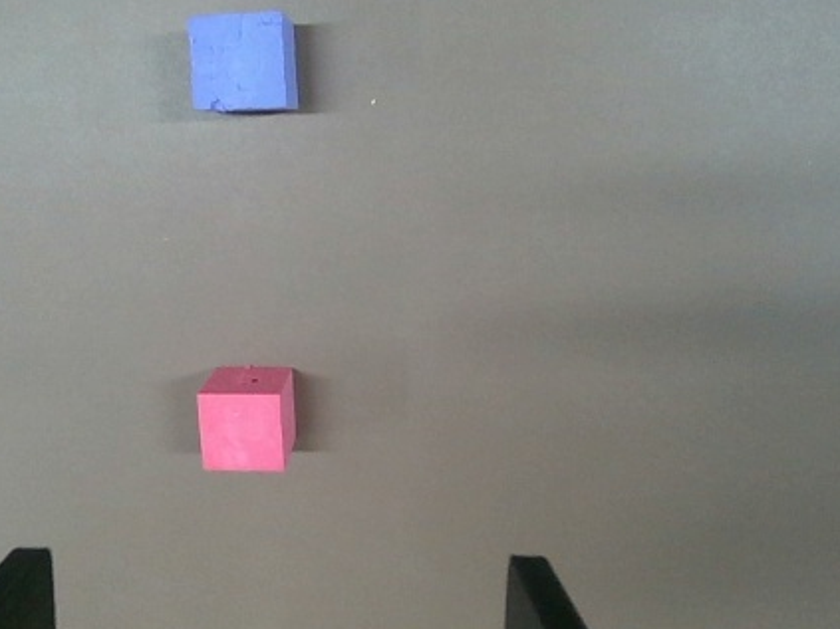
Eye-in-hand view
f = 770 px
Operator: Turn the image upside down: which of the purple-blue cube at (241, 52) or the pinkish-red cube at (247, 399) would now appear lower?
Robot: the purple-blue cube
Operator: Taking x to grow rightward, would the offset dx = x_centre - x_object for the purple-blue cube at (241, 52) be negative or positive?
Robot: positive
